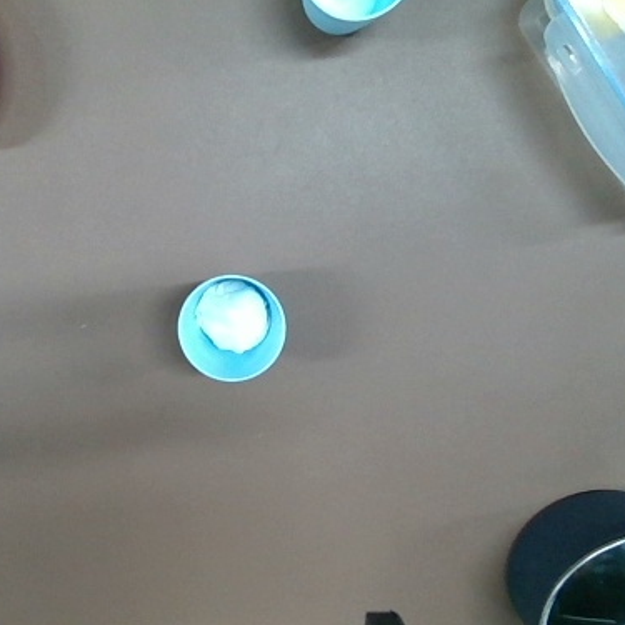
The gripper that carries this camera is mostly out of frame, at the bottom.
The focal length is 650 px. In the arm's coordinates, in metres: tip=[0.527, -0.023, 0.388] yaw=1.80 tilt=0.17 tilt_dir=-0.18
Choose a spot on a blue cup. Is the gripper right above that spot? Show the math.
Blue cup: at (225, 367)
Spot straight below the gripper: (233, 338)
Offset right in the picture ≈ -0.005 m
Offset up in the picture ≈ -0.021 m
Picture right, in the arm's axes = (cos(yaw), sin(yaw)) = (cos(1.80), sin(1.80)) = (-0.227, 0.974)
Picture up, in the arm's axes = (-sin(yaw), cos(yaw)) = (-0.974, -0.227)
Move = offset right × picture right + offset up × picture up = -0.005 × (-0.227, 0.974) + (-0.021) × (-0.974, -0.227) = (0.022, 0.000) m
Target = tip + move = (0.527, -0.023) + (0.022, 0.000) = (0.549, -0.023) m
Length of the move = √(0.022² + 0.000²) = 0.022 m
Lined up (within 0.02 m)? 0.022 ≥ 0.02, so no
